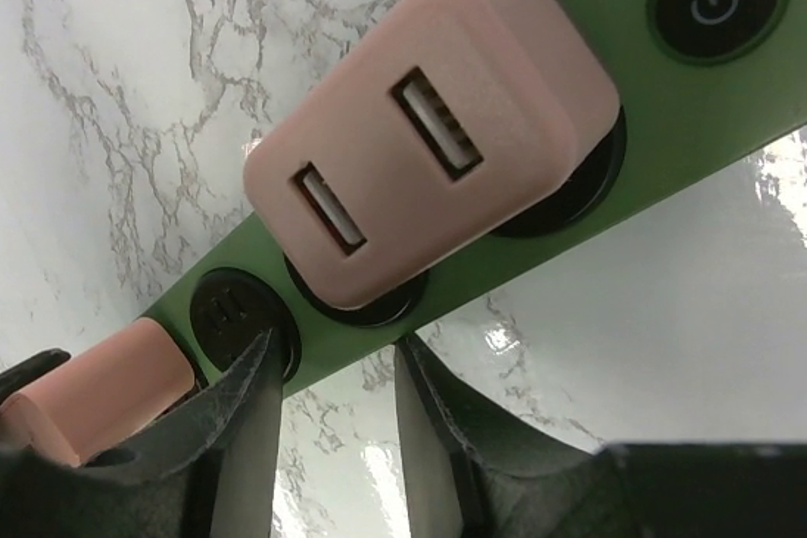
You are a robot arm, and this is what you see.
the larger pink USB charger at pixel (430, 134) width estimate: 3.3 centimetres
the larger pink USB charger at pixel (430, 134) tip-to-tip length: 5.9 centimetres
